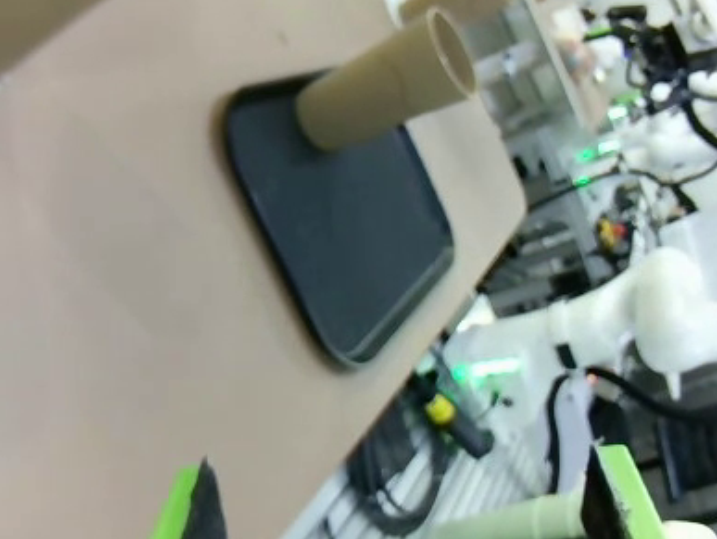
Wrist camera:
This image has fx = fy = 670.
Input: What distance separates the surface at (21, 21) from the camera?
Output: Depth: 28.8 cm.
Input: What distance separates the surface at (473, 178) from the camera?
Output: Depth: 99.1 cm.
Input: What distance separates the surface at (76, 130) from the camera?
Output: Depth: 40.5 cm.
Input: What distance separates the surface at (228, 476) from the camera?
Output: Depth: 43.0 cm.
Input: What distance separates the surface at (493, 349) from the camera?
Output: Depth: 109.4 cm.
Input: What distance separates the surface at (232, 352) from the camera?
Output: Depth: 46.8 cm.
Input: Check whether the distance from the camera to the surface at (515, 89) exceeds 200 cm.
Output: yes
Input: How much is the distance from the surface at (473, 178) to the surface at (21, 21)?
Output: Around 78.0 cm.
